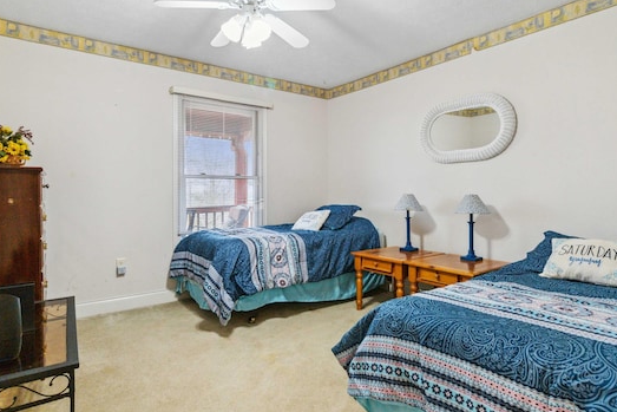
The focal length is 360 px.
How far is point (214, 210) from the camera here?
3910 millimetres

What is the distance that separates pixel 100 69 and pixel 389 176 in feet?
9.94

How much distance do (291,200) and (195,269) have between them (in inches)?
64.6

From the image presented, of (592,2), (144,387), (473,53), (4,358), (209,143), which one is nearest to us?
(4,358)

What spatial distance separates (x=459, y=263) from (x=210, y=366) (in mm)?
1967

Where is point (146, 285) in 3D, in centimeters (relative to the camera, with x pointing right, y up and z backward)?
(-159, -78, -346)

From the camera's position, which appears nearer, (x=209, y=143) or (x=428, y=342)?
(x=428, y=342)

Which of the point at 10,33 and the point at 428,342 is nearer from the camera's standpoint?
the point at 428,342

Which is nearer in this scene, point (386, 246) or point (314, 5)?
point (314, 5)

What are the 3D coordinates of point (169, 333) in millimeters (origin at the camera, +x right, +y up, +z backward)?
(-1106, -1011, -2787)

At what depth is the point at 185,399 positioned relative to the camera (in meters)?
1.90

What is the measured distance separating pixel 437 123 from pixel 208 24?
7.38 feet

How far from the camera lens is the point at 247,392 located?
6.50 ft

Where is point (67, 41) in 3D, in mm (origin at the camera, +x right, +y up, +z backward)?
(-2076, 1411, -3042)

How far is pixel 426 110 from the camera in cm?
361

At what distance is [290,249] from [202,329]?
3.25 feet

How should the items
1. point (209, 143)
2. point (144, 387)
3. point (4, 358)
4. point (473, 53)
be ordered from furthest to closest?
point (209, 143) > point (473, 53) > point (144, 387) > point (4, 358)

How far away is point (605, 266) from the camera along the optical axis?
200 cm

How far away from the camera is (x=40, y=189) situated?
2.32m

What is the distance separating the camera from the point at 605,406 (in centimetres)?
94

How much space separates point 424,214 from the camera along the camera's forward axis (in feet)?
12.1

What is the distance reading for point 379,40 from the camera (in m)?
3.25

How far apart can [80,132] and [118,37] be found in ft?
2.96
